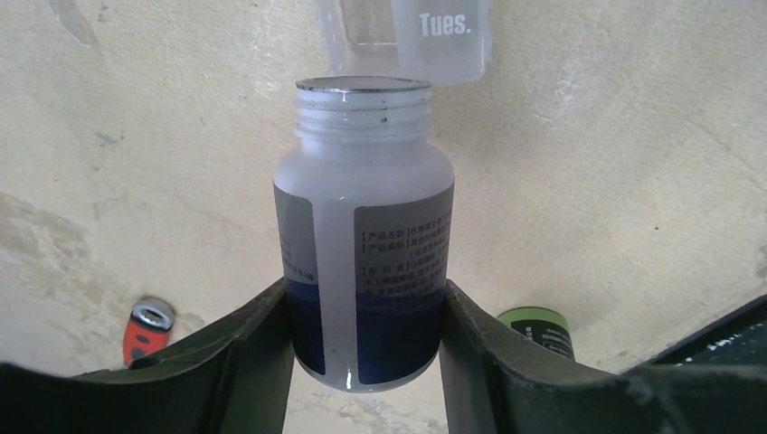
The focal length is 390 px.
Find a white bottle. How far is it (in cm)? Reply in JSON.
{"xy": [362, 181], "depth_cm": 8.9}
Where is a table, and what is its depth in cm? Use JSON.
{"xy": [615, 181], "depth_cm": 18.1}
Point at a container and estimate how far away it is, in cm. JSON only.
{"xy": [362, 37], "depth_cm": 15.5}
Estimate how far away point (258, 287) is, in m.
0.287
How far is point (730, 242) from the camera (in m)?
0.194
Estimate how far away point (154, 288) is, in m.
0.310
